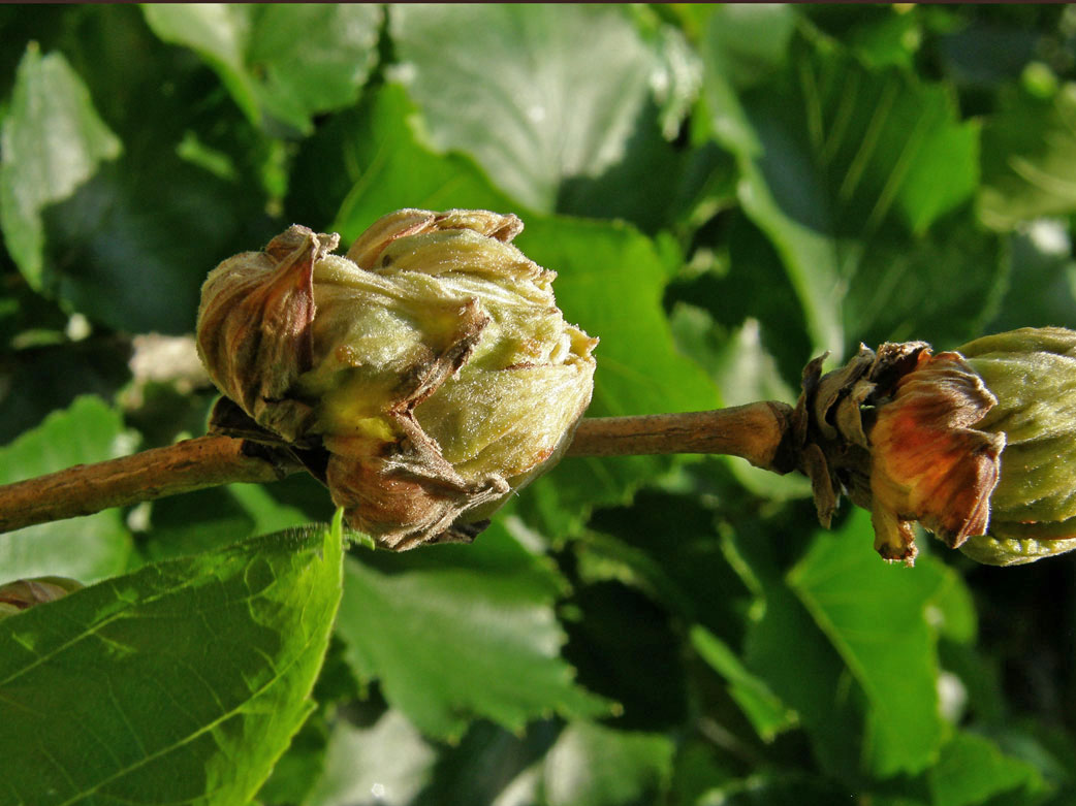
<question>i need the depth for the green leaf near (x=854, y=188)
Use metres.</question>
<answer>I'd say 0.129 metres.</answer>
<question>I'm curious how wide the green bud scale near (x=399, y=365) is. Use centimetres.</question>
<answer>Probably around 1.4 centimetres.</answer>
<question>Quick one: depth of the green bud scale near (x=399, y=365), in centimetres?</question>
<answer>I'd say 7.6 centimetres.</answer>
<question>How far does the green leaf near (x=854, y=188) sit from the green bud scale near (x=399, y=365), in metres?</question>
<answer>approx 0.060 metres</answer>
